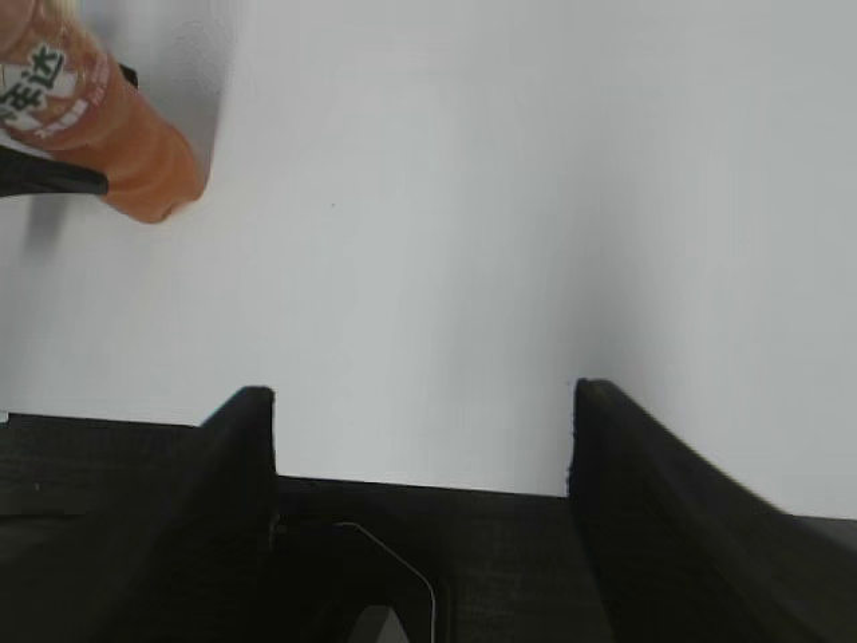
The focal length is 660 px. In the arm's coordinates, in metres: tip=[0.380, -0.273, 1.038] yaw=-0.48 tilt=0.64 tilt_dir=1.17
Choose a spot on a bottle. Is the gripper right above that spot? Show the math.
Bottle: at (70, 106)
Going straight down, the gripper lands at: (445, 437)
Offset right in the image ≈ -0.162 m
Offset up in the image ≈ 0.146 m
Image right, in the arm's axes = (cos(yaw), sin(yaw)) = (cos(-0.48), sin(-0.48)) = (0.887, -0.462)
Image up, in the arm's axes = (-sin(yaw), cos(yaw)) = (0.462, 0.887)
Move = offset right × image right + offset up × image up = -0.162 × (0.887, -0.462) + 0.146 × (0.462, 0.887) = (-0.076, 0.204) m
New position = tip + move = (0.380, -0.273) + (-0.076, 0.204) = (0.304, -0.069) m
Length of the move = √((-0.076)² + 0.204²) = 0.218 m
Lined up (within 0.02 m)? 0.218 ≥ 0.02, so no
